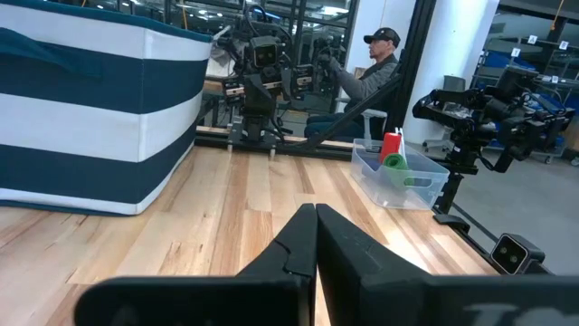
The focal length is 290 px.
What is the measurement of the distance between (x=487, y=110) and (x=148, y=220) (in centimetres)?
77.4

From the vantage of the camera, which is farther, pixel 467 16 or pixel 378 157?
pixel 467 16

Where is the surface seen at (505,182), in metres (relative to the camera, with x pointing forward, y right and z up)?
(3.505, 2.584, -0.199)

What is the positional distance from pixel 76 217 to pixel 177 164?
0.208m

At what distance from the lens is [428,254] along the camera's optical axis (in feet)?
1.428

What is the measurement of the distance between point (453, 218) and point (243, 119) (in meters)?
0.516

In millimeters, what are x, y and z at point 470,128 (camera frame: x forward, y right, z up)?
(774, 478, 101)

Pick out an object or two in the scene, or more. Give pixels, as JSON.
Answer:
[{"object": "person", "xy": [375, 62]}, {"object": "clear tray", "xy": [373, 170]}]

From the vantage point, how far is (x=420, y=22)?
66.2cm

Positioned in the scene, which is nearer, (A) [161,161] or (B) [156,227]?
(B) [156,227]

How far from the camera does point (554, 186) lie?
3.608 metres

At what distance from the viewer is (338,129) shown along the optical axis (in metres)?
0.765

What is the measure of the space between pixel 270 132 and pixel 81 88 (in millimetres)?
495

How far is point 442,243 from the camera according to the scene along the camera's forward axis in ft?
1.547

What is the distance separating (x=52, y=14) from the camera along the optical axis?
0.299 meters

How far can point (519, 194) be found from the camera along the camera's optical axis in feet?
10.406

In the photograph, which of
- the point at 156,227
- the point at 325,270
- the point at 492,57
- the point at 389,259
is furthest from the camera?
the point at 492,57

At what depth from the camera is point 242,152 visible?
0.736 m
